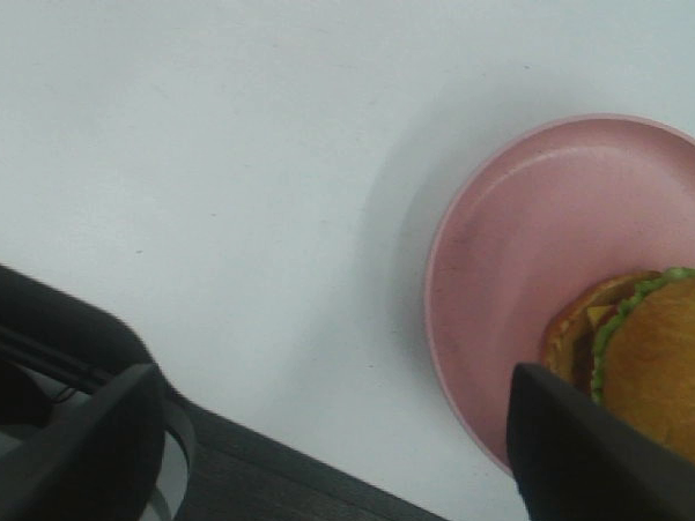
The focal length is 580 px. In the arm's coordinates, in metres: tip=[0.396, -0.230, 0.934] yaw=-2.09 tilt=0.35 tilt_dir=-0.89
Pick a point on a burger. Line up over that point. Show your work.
Burger: at (652, 352)
Spot straight below the gripper: (283, 298)
Gap right in the picture ≈ 0.153 m
Gap up in the picture ≈ -0.016 m
Picture right, in the arm's axes = (cos(yaw), sin(yaw)) = (cos(-2.09), sin(-2.09)) = (-0.496, -0.868)
Picture up, in the arm's axes = (-sin(yaw), cos(yaw)) = (0.868, -0.496)
Move = gap right × picture right + gap up × picture up = 0.153 × (-0.496, -0.868) + (-0.016) × (0.868, -0.496) = (-0.090, -0.125) m
Goal = tip + move = (0.396, -0.230) + (-0.090, -0.125) = (0.306, -0.355) m
Length of the move = √((-0.090)² + (-0.125)²) = 0.154 m
Lined up before the move (within 0.02 m)? 0.154 ≥ 0.02, so no
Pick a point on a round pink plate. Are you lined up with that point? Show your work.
Round pink plate: at (523, 255)
Spot straight below the gripper: (283, 298)
Gap right in the picture ≈ 0.135 m
Gap up in the picture ≈ 0.022 m
Picture right, in the arm's axes = (cos(yaw), sin(yaw)) = (cos(-2.09), sin(-2.09)) = (-0.496, -0.868)
Picture up, in the arm's axes = (-sin(yaw), cos(yaw)) = (0.868, -0.496)
Move = gap right × picture right + gap up × picture up = 0.135 × (-0.496, -0.868) + 0.022 × (0.868, -0.496) = (-0.048, -0.128) m
Goal = tip + move = (0.396, -0.230) + (-0.048, -0.128) = (0.348, -0.358) m
Length of the move = √((-0.048)² + (-0.128)²) = 0.137 m
Lined up (within 0.02 m)? 0.137 ≥ 0.02, so no
